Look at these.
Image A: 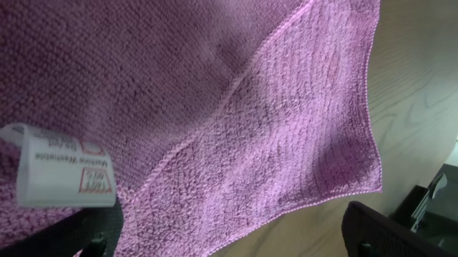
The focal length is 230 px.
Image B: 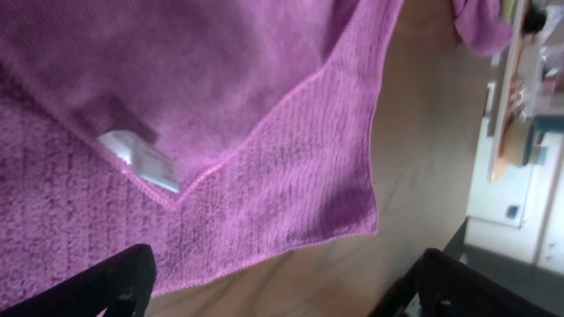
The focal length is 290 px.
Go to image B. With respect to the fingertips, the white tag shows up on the left side of the frame.
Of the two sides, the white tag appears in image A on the left.
